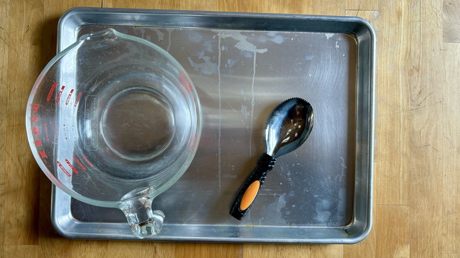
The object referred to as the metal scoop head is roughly 8.9 cm long.
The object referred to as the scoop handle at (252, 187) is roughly 9.7 cm long.
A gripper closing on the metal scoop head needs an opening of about 6.0 cm.
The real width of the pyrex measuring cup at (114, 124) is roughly 23.1 cm.
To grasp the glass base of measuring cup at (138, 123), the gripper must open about 10.2 cm.
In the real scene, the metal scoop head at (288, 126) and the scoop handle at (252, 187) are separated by 9.7 cm, point to point.
